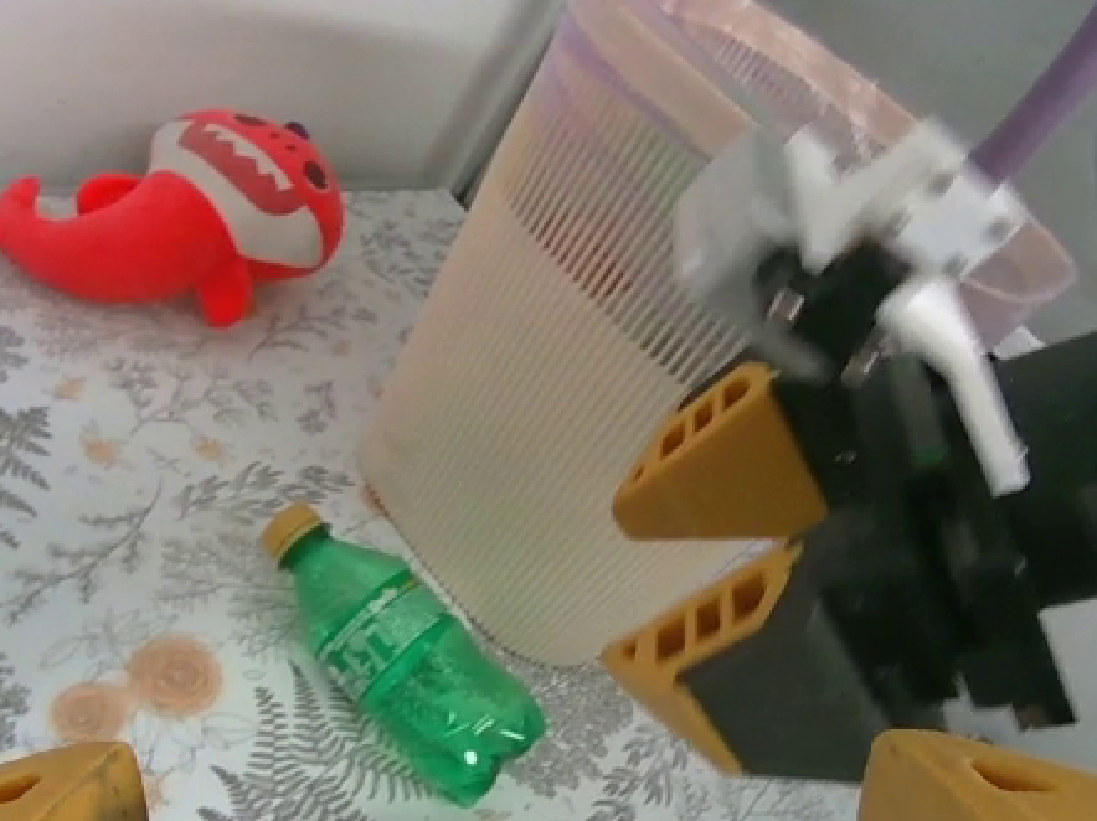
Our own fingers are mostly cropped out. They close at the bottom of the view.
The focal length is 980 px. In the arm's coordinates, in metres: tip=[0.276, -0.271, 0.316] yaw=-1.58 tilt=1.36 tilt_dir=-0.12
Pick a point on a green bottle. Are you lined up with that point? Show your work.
Green bottle: at (408, 658)
Where the gripper would land if lowered straight down: below the picture
Offset right in the picture ≈ 0.087 m
Offset up in the picture ≈ 0.219 m
Picture right, in the arm's axes = (cos(yaw), sin(yaw)) = (cos(-1.58), sin(-1.58)) = (-0.009, -1.000)
Picture up, in the arm's axes = (-sin(yaw), cos(yaw)) = (1.000, -0.009)
Move = offset right × picture right + offset up × picture up = 0.087 × (-0.009, -1.000) + 0.219 × (1.000, -0.009) = (0.218, -0.089) m
Target = tip + move = (0.276, -0.271) + (0.218, -0.089) = (0.494, -0.360) m
Distance to move = √(0.218² + (-0.089)²) = 0.235 m
Lined up (within 0.02 m)? 0.235 ≥ 0.02, so no
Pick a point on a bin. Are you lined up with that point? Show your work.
Bin: at (517, 422)
Where the gripper would land if lowered straight down: below the picture
Offset right in the picture ≈ 0.103 m
Offset up in the picture ≈ 0.308 m
Picture right, in the arm's axes = (cos(yaw), sin(yaw)) = (cos(-1.58), sin(-1.58)) = (-0.009, -1.000)
Picture up, in the arm's axes = (-sin(yaw), cos(yaw)) = (1.000, -0.009)
Move = offset right × picture right + offset up × picture up = 0.103 × (-0.009, -1.000) + 0.308 × (1.000, -0.009) = (0.307, -0.106) m
Target = tip + move = (0.276, -0.271) + (0.307, -0.106) = (0.583, -0.377) m
Distance to move = √(0.307² + (-0.106)²) = 0.325 m
Lined up (within 0.02 m)? 0.325 ≥ 0.02, so no
